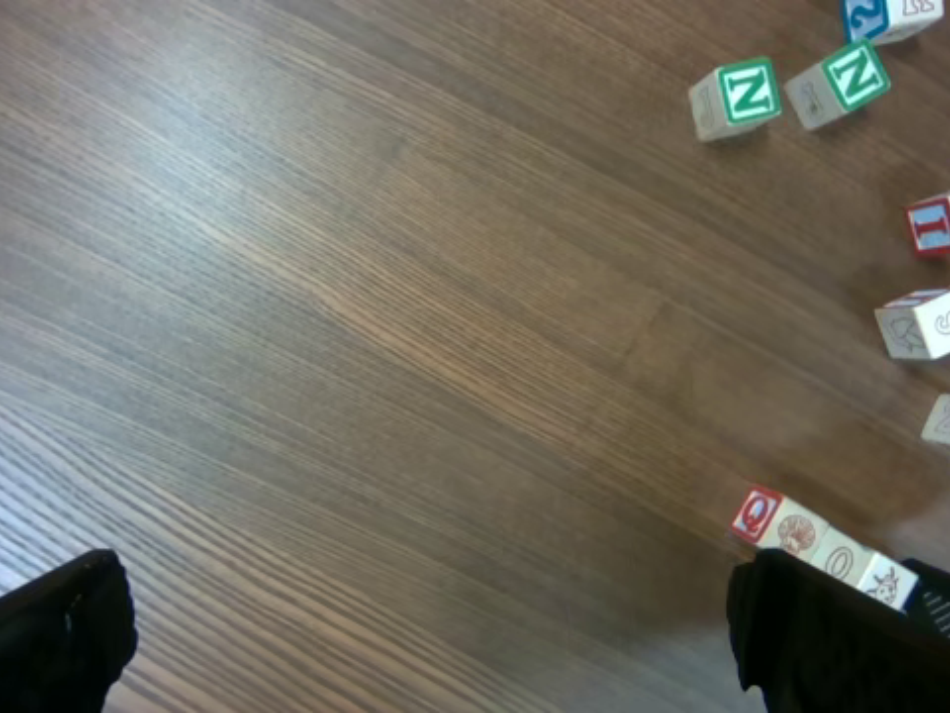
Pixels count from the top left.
Left or right: which way must the jaws travel to line up with the pale wooden cube at (929, 329)?
right
What is the projected distance from the fingertips to the pale wooden cube at (929, 329) along the approach direction? No need to be exact.
roughly 24 centimeters
